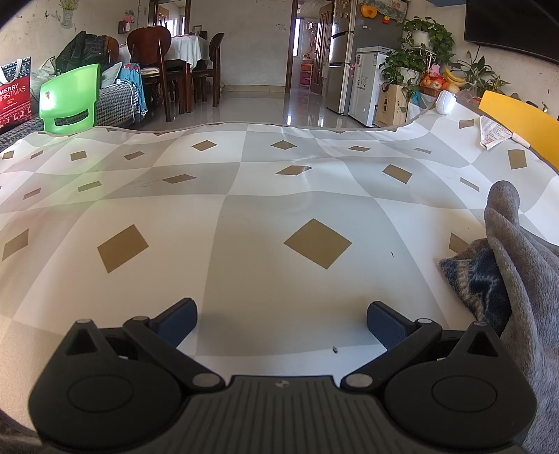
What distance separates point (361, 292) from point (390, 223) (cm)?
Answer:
11.1
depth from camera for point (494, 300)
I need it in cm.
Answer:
12.9
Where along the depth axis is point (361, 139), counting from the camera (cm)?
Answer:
61.5
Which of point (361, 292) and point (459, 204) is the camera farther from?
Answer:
point (459, 204)
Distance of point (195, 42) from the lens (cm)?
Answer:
170.3
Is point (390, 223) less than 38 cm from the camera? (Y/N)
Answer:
Y
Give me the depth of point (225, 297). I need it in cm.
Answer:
16.5
